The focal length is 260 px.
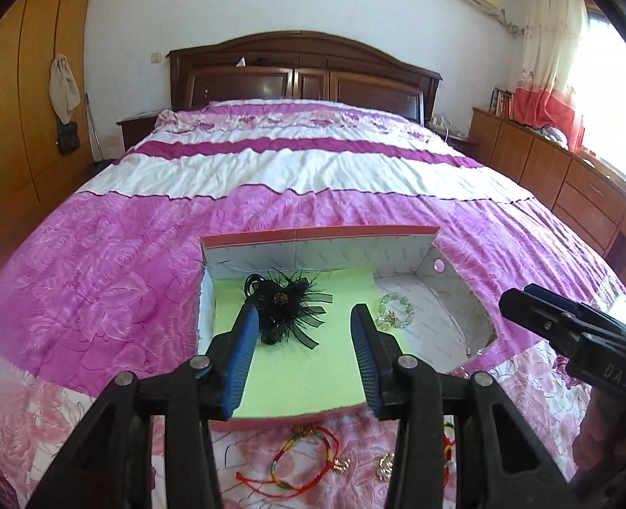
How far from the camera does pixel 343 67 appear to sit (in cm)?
150.5

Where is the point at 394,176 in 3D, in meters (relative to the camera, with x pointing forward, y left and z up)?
(0.648, -0.217, 0.206)

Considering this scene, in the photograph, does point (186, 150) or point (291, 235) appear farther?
point (186, 150)

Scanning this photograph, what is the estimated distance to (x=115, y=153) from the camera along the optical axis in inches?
64.06

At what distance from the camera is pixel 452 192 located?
0.62 metres

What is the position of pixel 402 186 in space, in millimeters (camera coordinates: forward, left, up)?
(598, -220, 164)

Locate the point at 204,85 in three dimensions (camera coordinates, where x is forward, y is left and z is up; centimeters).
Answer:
(139.4, 73.0, 114.6)

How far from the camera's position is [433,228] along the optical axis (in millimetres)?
287

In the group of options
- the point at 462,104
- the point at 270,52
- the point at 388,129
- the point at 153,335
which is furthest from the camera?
the point at 462,104

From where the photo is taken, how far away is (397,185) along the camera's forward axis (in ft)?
1.96

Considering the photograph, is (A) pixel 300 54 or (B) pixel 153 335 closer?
(B) pixel 153 335

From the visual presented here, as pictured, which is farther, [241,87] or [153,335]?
[241,87]

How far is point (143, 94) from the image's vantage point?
4.590ft

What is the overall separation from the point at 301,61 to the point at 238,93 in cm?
49.4

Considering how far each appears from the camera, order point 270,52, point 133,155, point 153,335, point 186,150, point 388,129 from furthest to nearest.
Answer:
point 270,52 > point 388,129 > point 186,150 > point 133,155 > point 153,335

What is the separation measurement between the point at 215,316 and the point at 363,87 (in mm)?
1856

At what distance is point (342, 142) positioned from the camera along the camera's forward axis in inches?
34.17

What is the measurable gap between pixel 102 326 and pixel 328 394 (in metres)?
0.24

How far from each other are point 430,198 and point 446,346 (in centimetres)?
40.0

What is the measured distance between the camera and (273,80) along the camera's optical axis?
1461mm

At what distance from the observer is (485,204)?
581 millimetres

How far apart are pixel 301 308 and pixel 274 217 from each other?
0.19 meters

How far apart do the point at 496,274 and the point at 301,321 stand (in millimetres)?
319
